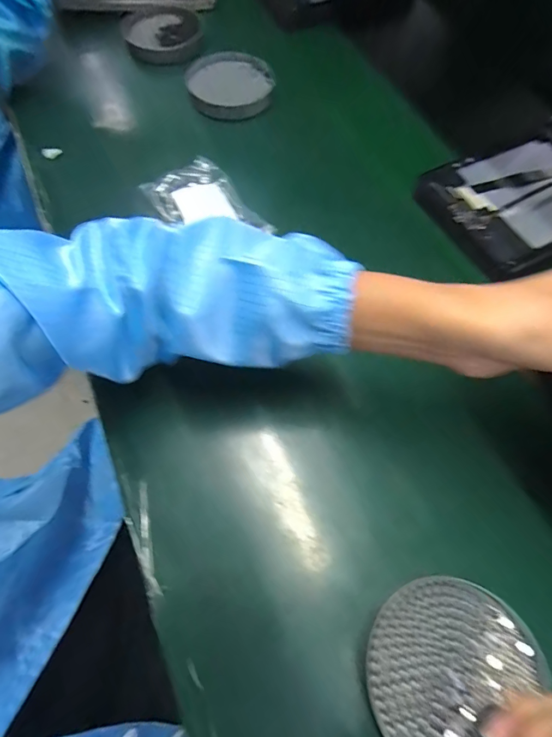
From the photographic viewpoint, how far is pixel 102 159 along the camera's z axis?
54.4cm

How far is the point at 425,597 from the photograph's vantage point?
271mm

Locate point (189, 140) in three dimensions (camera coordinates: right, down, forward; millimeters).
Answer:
(-145, -383, 635)

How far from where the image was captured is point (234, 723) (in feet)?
0.809

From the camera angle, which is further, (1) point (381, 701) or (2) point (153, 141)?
(2) point (153, 141)

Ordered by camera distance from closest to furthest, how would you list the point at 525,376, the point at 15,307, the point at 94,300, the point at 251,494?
the point at 15,307
the point at 94,300
the point at 525,376
the point at 251,494

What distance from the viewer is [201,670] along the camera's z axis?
10.14 inches

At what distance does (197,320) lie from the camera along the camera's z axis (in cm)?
23.0

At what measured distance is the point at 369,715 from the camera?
0.245 m

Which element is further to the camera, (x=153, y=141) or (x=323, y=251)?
(x=153, y=141)

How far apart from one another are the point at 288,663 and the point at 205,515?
0.115 metres

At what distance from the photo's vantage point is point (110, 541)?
37.7cm

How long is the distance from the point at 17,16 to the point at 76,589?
63.5cm

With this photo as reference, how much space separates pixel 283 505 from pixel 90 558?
0.202 metres

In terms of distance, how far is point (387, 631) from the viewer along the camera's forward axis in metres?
0.262

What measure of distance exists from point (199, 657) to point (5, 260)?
0.276 meters

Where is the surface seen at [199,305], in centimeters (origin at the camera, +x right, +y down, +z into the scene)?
(-4.6, -3.8, 23.0)

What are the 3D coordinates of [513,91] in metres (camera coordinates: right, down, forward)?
(0.788, -0.917, 1.258)

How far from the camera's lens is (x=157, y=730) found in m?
0.384

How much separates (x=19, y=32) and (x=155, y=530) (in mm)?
612

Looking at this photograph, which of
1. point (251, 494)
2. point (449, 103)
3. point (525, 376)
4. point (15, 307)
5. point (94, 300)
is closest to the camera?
point (15, 307)

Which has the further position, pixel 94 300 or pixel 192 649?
pixel 192 649

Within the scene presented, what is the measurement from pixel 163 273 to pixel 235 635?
0.250 metres
